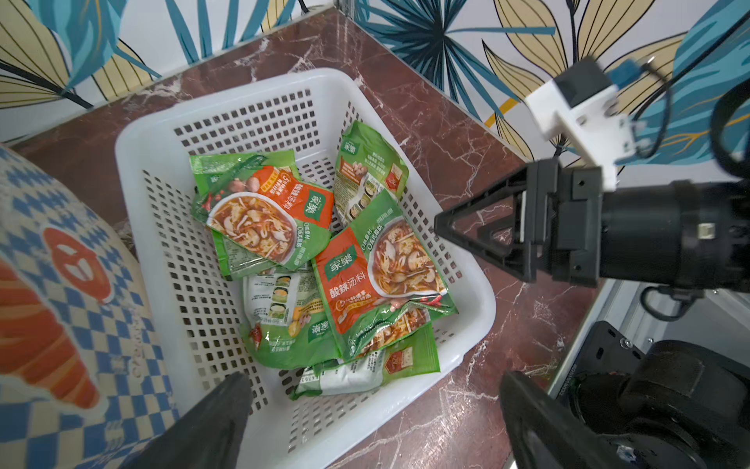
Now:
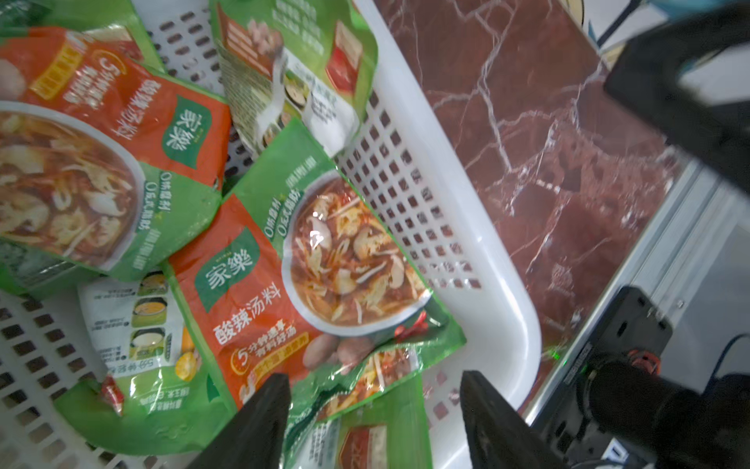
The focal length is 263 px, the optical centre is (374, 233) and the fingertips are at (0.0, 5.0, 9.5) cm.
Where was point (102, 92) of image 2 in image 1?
[282, 189]
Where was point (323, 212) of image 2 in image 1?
[393, 238]
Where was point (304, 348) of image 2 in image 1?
[373, 301]
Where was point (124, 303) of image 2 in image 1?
[268, 288]
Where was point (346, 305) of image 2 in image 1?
[399, 286]
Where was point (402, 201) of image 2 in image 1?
[425, 241]
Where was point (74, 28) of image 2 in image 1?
[275, 166]
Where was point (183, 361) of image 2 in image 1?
[292, 326]
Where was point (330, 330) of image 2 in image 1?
[388, 296]
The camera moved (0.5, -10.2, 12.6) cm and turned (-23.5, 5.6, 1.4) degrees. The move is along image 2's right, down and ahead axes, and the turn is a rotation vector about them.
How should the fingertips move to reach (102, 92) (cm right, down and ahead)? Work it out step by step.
Match in image 1: (282, 189)
Lens distortion: small
Corrected for the turn = (282, 189) rotated by (23.5, -5.6, -1.4) degrees = (229, 60)
Disparity in x = 229 − 102 = 127 px
Pixels from centre = 229 − 374 = -145 px
Depth = (focal length × move right − pixels from centre × move ahead) / disparity = (263 × 0.5 − (-145) × 12.6) / 127 = (131.5 − (-1827)) / 127 = 1958.5 / 127 = 15.4 cm
Right of the camera ≈ -16.0 cm
Down from the camera ≈ -7.8 cm
Offset = (right, down, depth) − fingertips = (-16.0, -7.8, 15.4) − (0.0, 5.0, 9.5) = (-16.0, -12.8, 5.9) cm
If I closed now, would that point be between the fingertips? no
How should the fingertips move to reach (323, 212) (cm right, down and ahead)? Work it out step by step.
Match in image 1: (393, 238)
Lens distortion: small
Corrected for the turn = (393, 238) rotated by (23.5, -5.6, -1.4) degrees = (366, 124)
Disparity in y = 124 − 212 = -88 px
Pixels from centre = 124 − 233 = -109 px
Depth = (focal length × move down − pixels from centre × move ahead) / disparity = (263 × (-10.2) − (-109) × 12.6) / (-88) = (-2682.6 − (-1373.4)) / (-88) = -1309.2 / (-88) = 14.9 cm
Right of the camera = (x − centre x) × depth / focal length = (323 − 374) × 14.9 / 263 = -2.9 cm
Down from the camera = (y − centre y) × depth / focal length = (212 − 233) × 14.9 / 263 = -1.2 cm
Offset = (right, down, depth) − fingertips = (-2.9, -1.2, 14.9) − (0.0, 5.0, 9.5) = (-2.9, -6.2, 5.4) cm
If I closed now, would that point be between the fingertips? no
